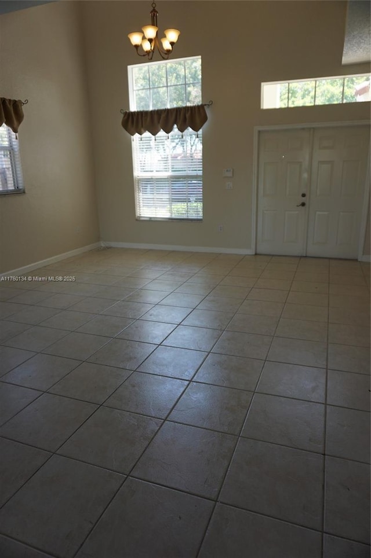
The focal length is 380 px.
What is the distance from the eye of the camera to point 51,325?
336cm

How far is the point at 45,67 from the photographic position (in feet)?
17.2

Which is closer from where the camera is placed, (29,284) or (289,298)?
(289,298)

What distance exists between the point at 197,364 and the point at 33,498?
1317 millimetres

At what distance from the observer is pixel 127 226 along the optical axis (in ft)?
21.7

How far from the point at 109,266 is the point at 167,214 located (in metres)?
1.55

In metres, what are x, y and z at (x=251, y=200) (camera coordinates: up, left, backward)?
(1.20, -1.02, -5.76)

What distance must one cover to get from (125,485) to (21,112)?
4.71 meters

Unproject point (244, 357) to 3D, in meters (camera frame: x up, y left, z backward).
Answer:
(-0.57, -0.43, -2.73)

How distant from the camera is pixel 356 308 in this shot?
3.59 m

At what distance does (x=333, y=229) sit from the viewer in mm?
5535

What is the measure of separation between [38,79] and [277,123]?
336 centimetres

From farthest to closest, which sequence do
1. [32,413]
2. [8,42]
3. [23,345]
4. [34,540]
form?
[8,42]
[23,345]
[32,413]
[34,540]

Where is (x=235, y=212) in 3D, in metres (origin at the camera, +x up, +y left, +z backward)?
(1.04, -0.79, -5.90)

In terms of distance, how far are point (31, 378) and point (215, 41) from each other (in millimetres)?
5165

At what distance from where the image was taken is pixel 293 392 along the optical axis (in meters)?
2.29

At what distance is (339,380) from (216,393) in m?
0.81

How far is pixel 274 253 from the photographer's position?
592cm

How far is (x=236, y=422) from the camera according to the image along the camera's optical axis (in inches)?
80.2

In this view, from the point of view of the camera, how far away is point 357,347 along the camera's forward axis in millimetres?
2842

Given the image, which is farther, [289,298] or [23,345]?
[289,298]

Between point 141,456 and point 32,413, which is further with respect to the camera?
point 32,413

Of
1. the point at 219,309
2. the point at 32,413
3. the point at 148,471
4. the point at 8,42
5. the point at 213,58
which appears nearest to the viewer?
the point at 148,471
